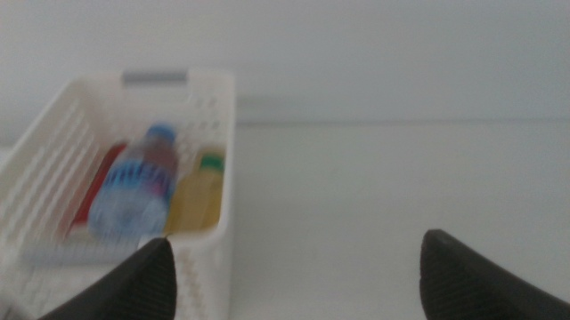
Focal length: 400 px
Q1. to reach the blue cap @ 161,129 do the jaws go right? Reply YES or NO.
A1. NO

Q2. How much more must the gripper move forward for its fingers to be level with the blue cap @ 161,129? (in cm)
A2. 35.7 cm

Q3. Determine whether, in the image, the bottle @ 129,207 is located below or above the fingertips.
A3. Above

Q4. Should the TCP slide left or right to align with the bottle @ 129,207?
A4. Left

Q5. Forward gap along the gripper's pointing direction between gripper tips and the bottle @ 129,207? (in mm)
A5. 227 mm

